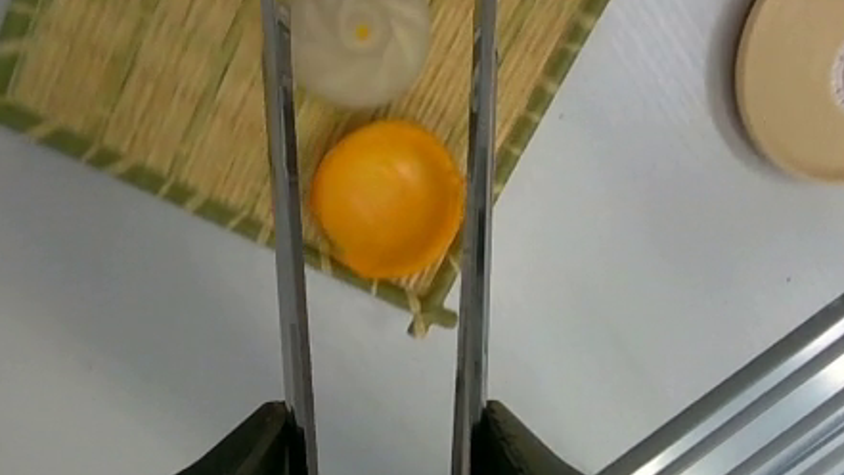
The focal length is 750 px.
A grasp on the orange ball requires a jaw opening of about 6.1 cm.
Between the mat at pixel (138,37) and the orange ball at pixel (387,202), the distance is 11.9 cm.
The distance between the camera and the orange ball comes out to 30.8 cm.
